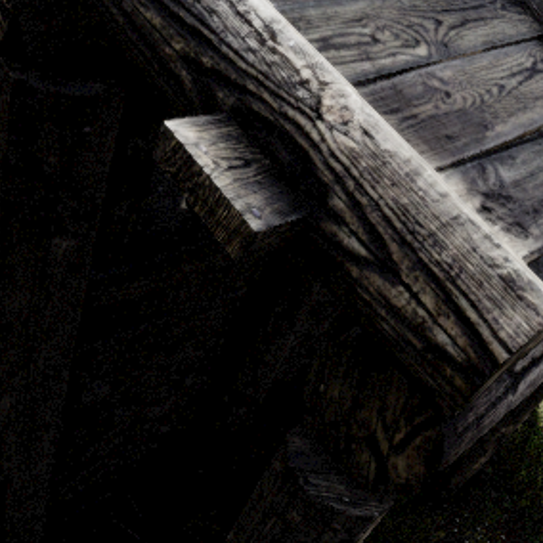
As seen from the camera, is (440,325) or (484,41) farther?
(484,41)

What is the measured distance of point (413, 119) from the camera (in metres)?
2.30

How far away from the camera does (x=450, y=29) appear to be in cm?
288

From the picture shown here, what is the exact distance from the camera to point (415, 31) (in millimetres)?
2725

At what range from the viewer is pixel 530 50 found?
3.18 metres

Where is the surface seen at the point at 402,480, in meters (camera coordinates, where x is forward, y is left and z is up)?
(2.02, -0.43, -0.71)

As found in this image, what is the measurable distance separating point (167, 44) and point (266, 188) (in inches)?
22.9

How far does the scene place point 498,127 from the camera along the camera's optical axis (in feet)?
8.28

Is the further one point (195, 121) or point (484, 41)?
point (484, 41)

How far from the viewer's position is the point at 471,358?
5.15ft

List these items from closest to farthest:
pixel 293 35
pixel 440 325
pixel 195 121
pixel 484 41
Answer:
1. pixel 440 325
2. pixel 195 121
3. pixel 293 35
4. pixel 484 41

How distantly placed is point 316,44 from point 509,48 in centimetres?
120

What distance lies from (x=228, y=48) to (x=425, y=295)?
0.90 metres

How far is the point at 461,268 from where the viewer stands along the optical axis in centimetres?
159

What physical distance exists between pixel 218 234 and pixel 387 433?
2.94 ft

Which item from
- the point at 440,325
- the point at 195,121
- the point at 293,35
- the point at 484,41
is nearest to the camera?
the point at 440,325

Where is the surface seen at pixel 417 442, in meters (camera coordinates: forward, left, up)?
(1.95, -0.46, -0.56)

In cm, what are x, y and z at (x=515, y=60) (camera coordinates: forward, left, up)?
(301, -108, 93)

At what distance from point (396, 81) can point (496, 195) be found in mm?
555

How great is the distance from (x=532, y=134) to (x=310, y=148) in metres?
1.42

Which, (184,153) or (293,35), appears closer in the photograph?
(184,153)

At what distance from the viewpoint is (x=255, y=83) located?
5.95ft

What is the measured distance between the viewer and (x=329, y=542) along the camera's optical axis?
2.13m
